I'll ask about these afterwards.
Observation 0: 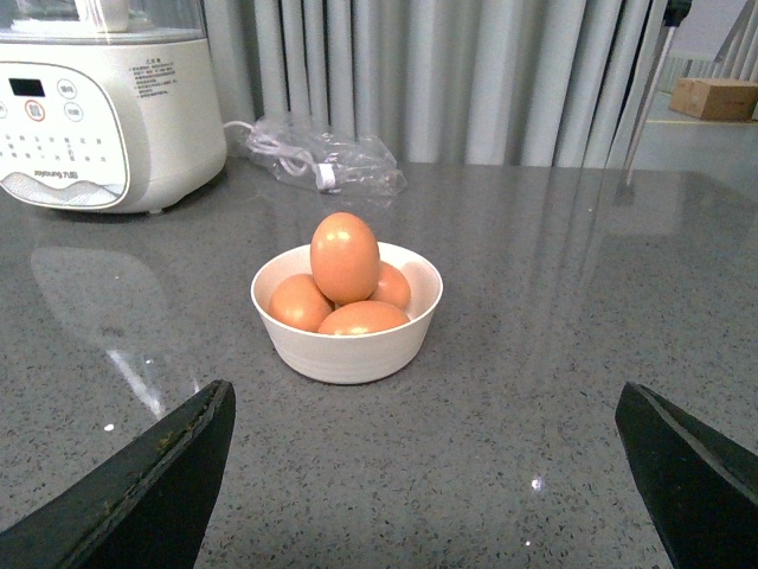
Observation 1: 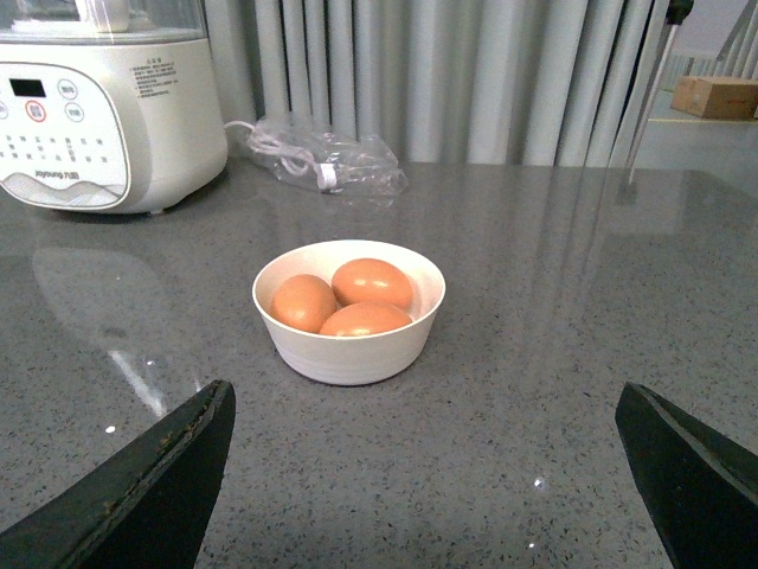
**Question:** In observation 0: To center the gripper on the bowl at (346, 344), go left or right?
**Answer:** Left, judging by the image.

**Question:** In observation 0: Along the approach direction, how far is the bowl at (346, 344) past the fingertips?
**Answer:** 5.0 inches along the approach axis.

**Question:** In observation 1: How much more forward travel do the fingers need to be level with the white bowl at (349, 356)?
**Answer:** 5.0 inches in the pointing direction.

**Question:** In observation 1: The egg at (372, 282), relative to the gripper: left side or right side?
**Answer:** Looks like left.

